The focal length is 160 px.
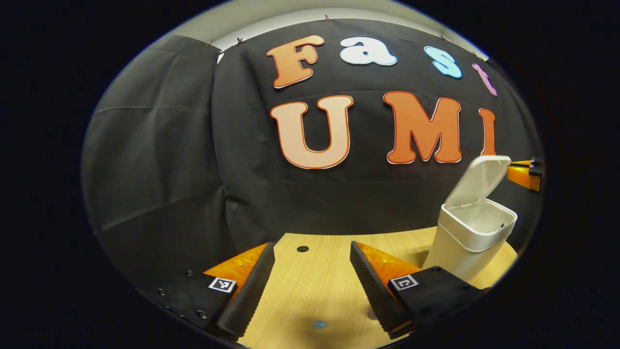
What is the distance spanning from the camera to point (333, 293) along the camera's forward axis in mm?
314

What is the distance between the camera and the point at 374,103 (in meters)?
0.468

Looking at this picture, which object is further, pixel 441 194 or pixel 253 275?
pixel 441 194

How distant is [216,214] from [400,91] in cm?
93.9

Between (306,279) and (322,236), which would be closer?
(306,279)

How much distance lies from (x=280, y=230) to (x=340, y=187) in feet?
1.193

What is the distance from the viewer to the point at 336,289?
0.333 m

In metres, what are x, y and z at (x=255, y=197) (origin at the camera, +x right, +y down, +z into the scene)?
(-0.239, 0.095, 0.639)

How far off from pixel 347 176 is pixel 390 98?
0.376m

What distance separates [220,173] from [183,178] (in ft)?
0.612

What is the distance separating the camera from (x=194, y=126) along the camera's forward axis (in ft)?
1.532

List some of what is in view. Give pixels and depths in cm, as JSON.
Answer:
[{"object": "tabletop", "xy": [310, 285], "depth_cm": 35.8}]

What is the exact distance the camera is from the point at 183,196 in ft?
1.409

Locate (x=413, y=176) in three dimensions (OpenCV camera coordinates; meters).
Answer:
(0.404, -0.007, 0.507)

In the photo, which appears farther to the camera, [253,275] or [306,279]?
[306,279]

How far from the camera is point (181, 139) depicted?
1.366ft

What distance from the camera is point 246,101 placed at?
56.9 centimetres

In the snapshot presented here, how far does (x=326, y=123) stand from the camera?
0.535 m
